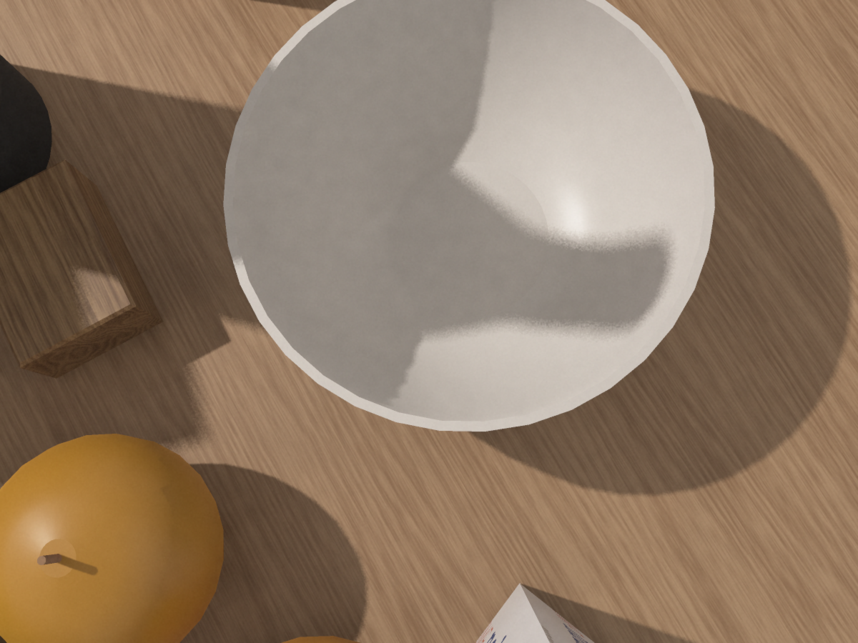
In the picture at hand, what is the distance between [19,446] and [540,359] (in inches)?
7.66

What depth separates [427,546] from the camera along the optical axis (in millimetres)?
333

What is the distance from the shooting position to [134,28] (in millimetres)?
377

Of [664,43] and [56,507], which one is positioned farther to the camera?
[664,43]

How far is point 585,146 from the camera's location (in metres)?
0.34

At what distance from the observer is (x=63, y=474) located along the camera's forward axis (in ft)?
0.92

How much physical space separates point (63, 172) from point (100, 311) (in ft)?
0.17

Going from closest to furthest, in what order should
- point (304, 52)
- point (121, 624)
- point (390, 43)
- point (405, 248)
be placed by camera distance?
point (121, 624)
point (304, 52)
point (390, 43)
point (405, 248)

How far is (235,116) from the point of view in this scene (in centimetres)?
36.7

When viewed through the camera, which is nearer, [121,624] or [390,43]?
[121,624]

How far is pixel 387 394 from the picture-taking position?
0.997 ft

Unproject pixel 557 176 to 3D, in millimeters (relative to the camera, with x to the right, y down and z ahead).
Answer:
(48, -54, 349)

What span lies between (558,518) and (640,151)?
13.1 cm

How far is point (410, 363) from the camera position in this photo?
0.33m

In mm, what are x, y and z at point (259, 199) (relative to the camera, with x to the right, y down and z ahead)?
(-57, -41, 313)

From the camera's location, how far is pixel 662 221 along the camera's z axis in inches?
12.37

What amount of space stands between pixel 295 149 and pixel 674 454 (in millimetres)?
172
